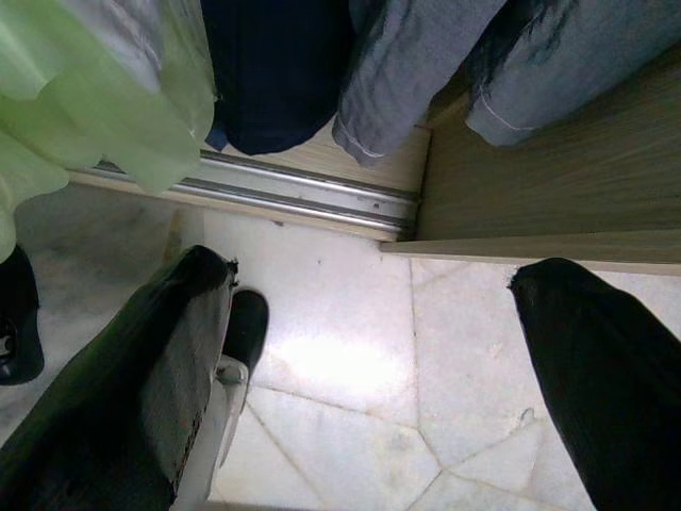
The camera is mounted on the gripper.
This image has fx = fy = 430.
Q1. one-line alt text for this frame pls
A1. Gripper pointed down at a light stone floor beside the base of an open wardrobe with hanging clothes.

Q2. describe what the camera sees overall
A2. The view looks down at a pale marble floor in front of an open wardrobe with clothes hanging at the top of the frame. A metal sliding-door track runs along the wardrobe's base, and a wooden panel sits to the right. Two dark gripper fingers reach in from the lower left and lower right.

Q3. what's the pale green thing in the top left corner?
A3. thin, light green fabric

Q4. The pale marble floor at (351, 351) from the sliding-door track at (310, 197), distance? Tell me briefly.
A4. Somewhere around 24.7 centimetres.

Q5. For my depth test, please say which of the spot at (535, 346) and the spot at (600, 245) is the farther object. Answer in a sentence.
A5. The spot at (600, 245) lies farther out.

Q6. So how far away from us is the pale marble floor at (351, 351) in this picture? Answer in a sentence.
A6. The pale marble floor at (351, 351) sits about 65.9 centimetres away.

